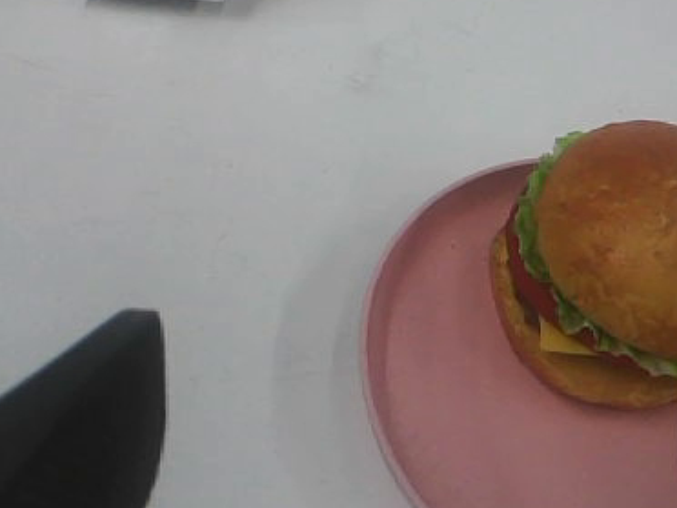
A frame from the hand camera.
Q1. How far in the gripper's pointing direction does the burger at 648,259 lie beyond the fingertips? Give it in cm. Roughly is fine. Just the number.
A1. 19

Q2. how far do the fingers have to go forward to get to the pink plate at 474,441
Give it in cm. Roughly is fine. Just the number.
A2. 19

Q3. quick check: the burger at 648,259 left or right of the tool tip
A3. right

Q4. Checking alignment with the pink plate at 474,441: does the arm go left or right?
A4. right

